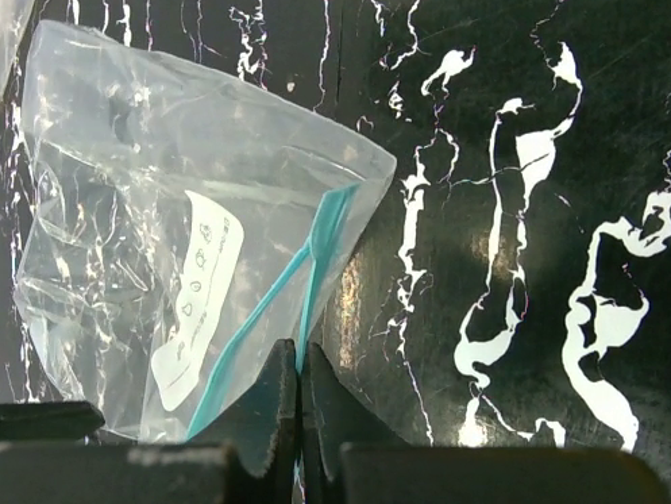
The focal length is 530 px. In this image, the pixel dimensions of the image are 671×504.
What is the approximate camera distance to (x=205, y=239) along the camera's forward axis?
0.971 feet

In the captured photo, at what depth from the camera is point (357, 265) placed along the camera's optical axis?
23.7cm

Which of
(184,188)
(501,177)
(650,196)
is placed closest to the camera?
(650,196)

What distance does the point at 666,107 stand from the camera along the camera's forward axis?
0.544 ft

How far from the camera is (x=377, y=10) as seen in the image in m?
0.227

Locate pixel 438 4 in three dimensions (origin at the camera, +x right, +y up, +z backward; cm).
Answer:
(3.9, 9.4, -21.0)

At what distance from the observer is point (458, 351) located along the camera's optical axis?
0.208 meters

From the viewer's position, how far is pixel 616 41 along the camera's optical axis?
174 mm

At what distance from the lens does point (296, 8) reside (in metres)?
0.253

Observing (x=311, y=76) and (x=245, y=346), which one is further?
(x=245, y=346)

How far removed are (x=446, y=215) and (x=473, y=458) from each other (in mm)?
182

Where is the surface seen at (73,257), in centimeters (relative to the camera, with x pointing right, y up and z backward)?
(-20.4, -0.4, -39.9)

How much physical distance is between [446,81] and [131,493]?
0.664 ft

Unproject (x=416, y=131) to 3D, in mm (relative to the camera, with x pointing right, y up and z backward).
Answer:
(32, 48, -217)

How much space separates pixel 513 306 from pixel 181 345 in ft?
0.664

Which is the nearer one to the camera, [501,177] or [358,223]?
[501,177]

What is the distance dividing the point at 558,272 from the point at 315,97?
13.2cm

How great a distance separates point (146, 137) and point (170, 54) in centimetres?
5.0

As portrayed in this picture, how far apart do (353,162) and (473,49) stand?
6.5 centimetres

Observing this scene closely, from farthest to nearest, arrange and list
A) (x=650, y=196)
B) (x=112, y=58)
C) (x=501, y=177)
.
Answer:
(x=112, y=58), (x=501, y=177), (x=650, y=196)

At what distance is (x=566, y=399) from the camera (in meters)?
0.184

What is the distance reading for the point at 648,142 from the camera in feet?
0.554

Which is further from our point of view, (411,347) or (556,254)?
(411,347)
